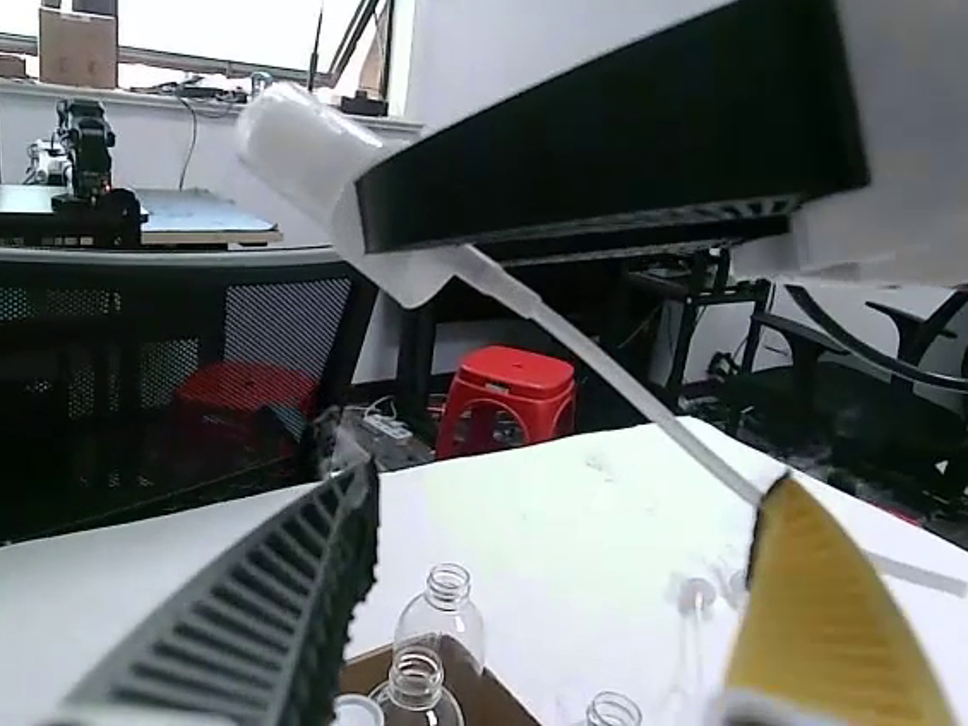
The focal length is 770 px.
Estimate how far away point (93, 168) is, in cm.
109.0
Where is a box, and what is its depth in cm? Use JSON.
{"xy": [77, 41], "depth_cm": 175.0}
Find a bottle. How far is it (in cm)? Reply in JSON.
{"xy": [442, 622], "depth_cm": 33.3}
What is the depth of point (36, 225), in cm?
107.0
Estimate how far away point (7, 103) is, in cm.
170.9
